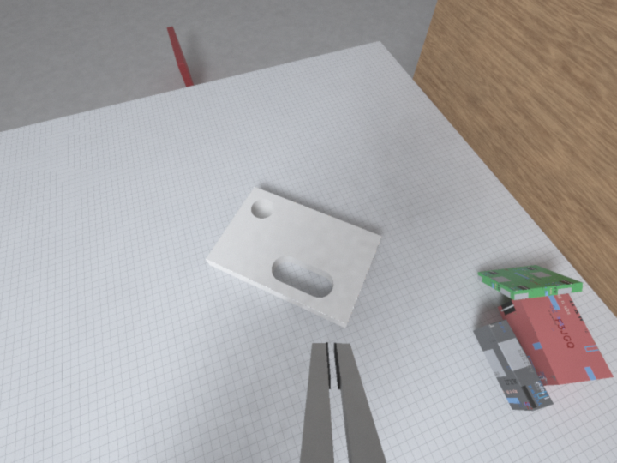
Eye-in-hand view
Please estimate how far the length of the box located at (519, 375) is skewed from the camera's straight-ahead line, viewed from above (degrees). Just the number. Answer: 14
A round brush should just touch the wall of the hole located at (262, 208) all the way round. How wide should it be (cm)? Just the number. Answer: 4
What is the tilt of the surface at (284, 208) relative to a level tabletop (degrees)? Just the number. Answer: 0
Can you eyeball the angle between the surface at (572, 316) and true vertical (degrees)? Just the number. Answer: 90
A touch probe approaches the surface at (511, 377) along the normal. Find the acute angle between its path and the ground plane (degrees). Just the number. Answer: 1
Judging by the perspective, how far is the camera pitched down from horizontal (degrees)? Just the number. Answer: 61
